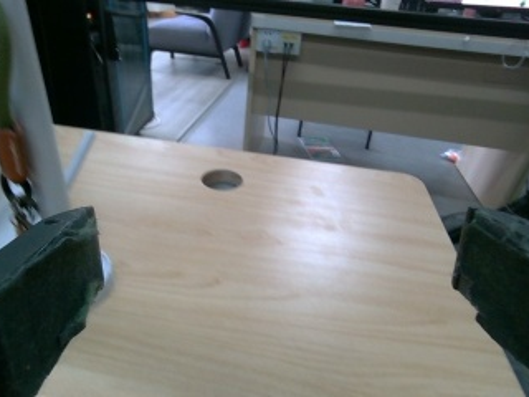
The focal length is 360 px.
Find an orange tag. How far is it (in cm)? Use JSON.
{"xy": [5, 136], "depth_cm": 19.0}
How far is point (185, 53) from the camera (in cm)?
334.0
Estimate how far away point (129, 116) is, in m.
1.869
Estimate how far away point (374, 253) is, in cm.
33.9
